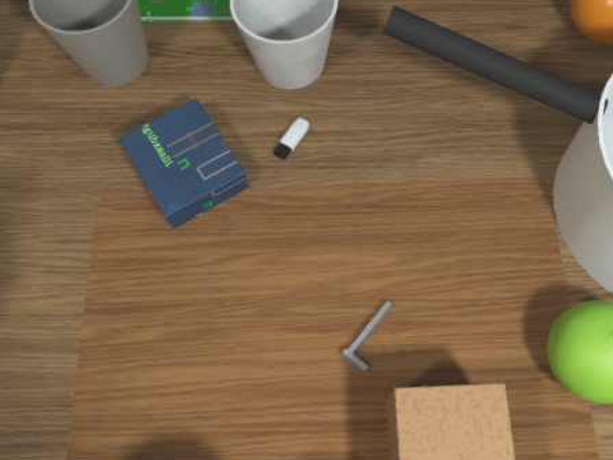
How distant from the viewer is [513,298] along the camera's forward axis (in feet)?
1.683

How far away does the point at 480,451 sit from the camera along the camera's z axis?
0.397 metres

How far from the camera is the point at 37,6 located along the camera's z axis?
54.3 cm

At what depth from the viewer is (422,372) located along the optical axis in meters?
0.495

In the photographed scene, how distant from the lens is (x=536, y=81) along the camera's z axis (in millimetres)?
447

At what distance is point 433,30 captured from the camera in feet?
1.467
